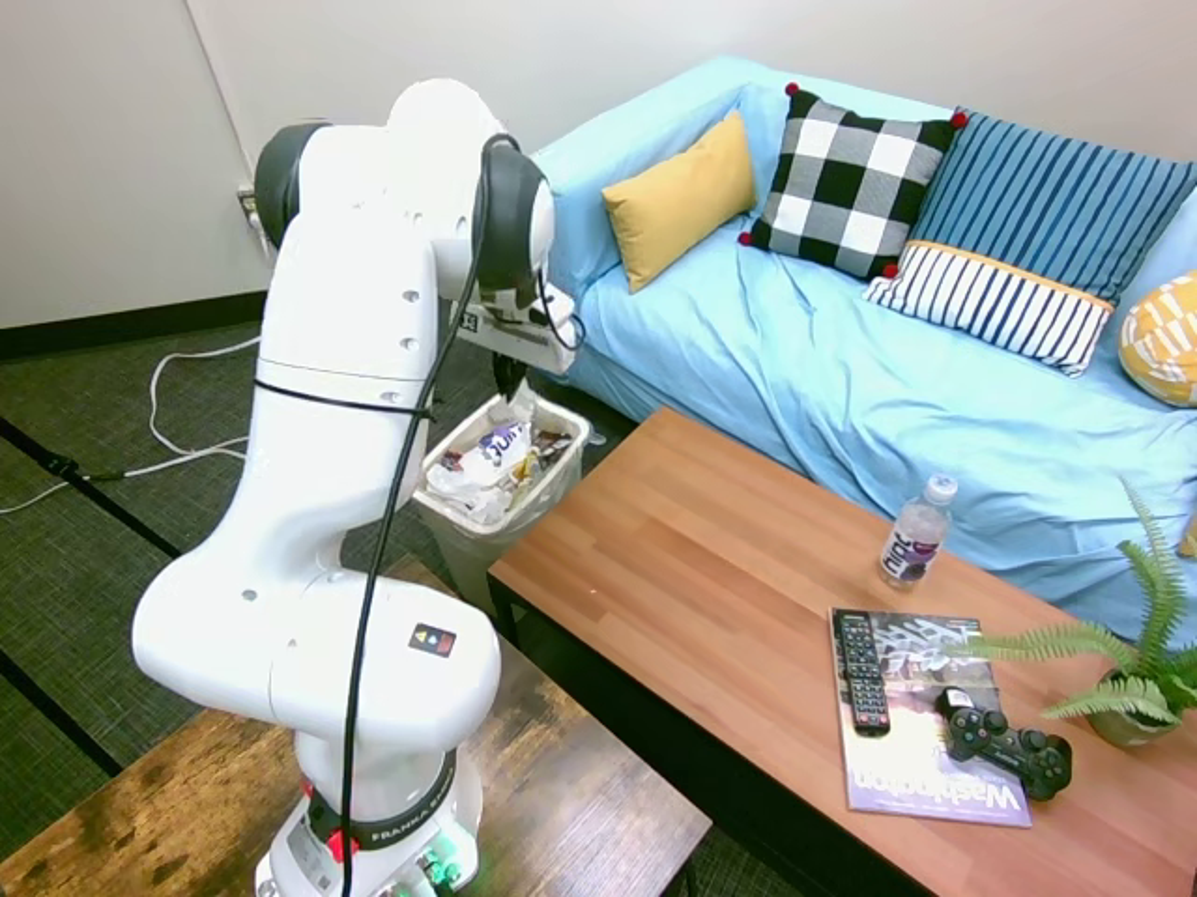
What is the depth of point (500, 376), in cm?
115.3
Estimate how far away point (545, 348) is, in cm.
107.2
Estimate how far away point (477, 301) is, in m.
0.932
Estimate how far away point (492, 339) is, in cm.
110.6
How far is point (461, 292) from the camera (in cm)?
92.0
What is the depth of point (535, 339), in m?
1.073
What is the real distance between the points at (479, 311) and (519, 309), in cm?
16.9
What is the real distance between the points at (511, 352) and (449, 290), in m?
0.200
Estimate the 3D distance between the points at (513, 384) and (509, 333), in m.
0.093
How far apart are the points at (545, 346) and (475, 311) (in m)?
0.121
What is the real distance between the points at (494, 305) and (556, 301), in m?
0.142
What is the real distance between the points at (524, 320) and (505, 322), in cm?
3.8
